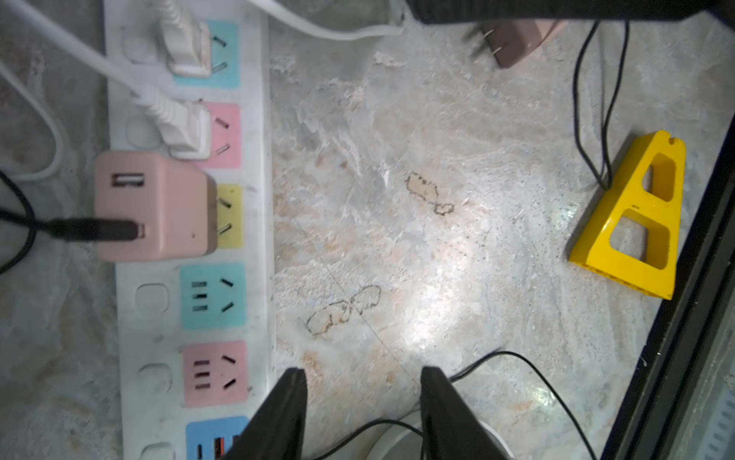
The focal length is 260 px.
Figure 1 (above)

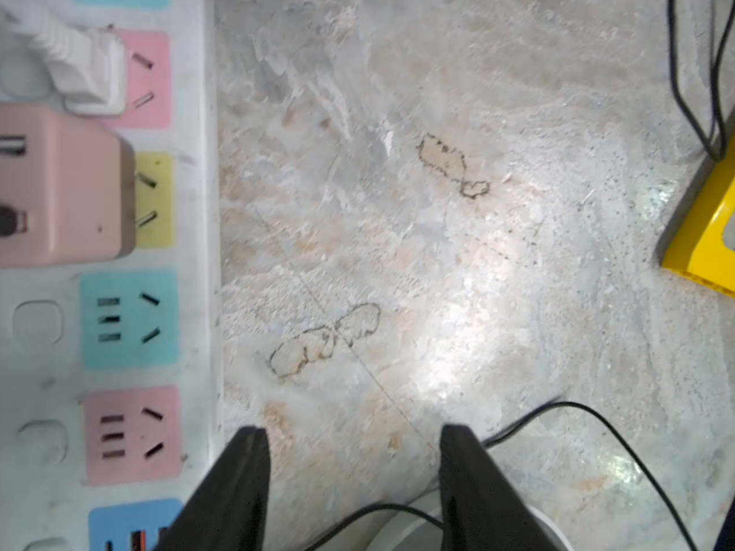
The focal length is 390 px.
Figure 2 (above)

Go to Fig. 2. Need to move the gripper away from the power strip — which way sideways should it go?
right
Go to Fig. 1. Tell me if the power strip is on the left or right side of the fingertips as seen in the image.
left
